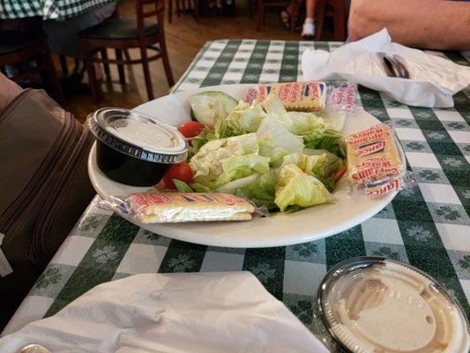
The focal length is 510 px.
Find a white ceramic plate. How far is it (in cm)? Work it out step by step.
Position in the image: (255, 228)
Endpoints: (88, 159), (369, 217)
Size in pixels = √((369 - 88)² + (217 - 159)²) = 287 px
Real size ≈ 18.9 cm
Distance from the camera = focal length · real size / size in pixels = 510 · 18.9 / 287 = 33.6 cm
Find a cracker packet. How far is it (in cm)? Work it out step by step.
Position in the image: (189, 207)
Endpoints: (129, 206), (254, 208)
Size in pixels = √((254 - 129)² + (208 - 206)²) = 125 px
Real size ≈ 8.1 cm
Distance from the camera = focal length · real size / size in pixels = 510 · 8.1 / 125 = 33.0 cm
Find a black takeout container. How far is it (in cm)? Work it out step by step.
Position in the image: (135, 146)
Endpoints: (90, 129), (182, 161)
Size in pixels = √((182 - 90)² + (161 - 129)²) = 97 px
Real size ≈ 7.0 cm
Distance from the camera = focal length · real size / size in pixels = 510 · 7.0 / 97 = 36.8 cm
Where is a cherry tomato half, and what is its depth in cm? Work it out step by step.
Position in the image: (178, 175)
Endpoints: (163, 183), (190, 168)
Size in pixels = √((190 - 163)² + (183 - 168)²) = 31 px
Real size ≈ 2.4 cm
Distance from the camera = focal length · real size / size in pixels = 510 · 2.4 / 31 = 39.5 cm
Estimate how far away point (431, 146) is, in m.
0.512
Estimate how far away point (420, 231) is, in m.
0.397
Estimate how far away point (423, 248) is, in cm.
38.2
